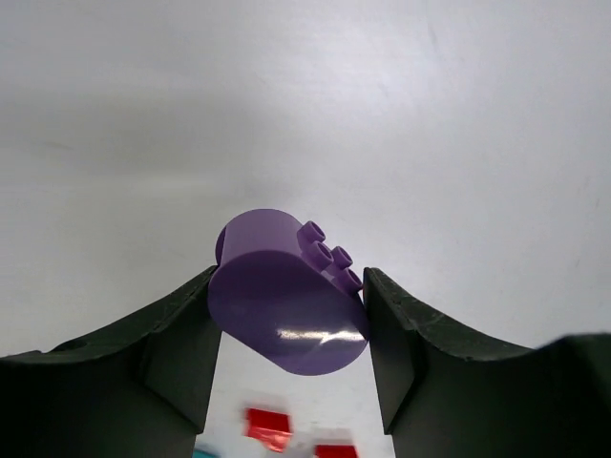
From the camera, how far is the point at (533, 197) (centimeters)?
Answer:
24.3cm.
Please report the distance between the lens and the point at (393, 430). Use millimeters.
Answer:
96mm.
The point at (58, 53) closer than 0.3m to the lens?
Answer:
Yes.
